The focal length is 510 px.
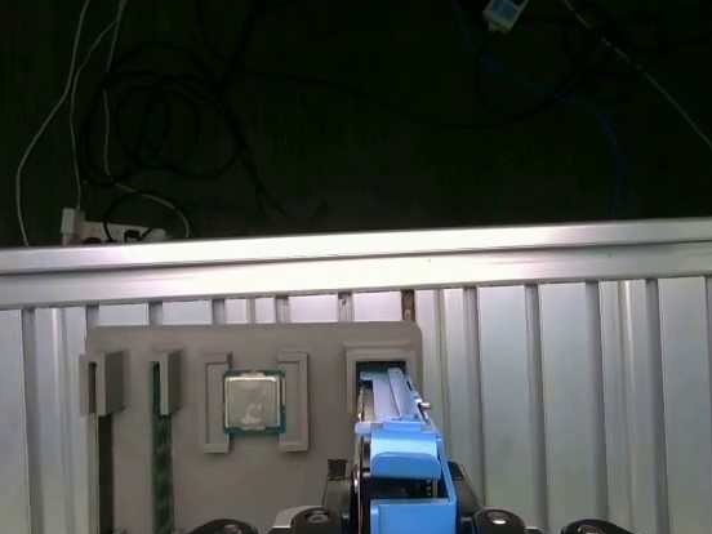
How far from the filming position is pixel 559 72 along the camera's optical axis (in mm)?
1183

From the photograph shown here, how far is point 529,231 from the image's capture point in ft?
1.072

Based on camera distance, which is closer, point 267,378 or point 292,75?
point 267,378

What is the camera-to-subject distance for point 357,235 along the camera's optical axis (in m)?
0.326

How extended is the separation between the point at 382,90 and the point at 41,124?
0.782 metres

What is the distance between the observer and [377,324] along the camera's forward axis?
12.50 inches

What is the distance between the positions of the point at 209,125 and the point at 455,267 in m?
0.992

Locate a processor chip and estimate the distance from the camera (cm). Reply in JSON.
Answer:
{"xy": [254, 401], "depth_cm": 30.1}

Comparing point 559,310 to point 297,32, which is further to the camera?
point 297,32

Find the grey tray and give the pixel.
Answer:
(328, 476)

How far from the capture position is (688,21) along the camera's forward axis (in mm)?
1186

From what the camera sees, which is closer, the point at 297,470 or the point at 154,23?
the point at 297,470

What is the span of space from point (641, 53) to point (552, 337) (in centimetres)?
115.4

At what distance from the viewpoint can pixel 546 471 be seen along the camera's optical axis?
0.320m

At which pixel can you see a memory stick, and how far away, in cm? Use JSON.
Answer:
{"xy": [158, 453], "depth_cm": 29.1}

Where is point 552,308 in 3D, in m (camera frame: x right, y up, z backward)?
(0.127, -0.027, -0.325)

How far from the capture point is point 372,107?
1177mm

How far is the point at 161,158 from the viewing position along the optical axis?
3.858 feet

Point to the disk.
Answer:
(394, 414)

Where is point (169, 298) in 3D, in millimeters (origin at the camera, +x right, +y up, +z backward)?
(-118, -20, -324)

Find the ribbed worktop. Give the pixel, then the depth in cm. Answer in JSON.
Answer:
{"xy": [601, 396], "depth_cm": 32.3}

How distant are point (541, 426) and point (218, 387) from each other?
205 mm
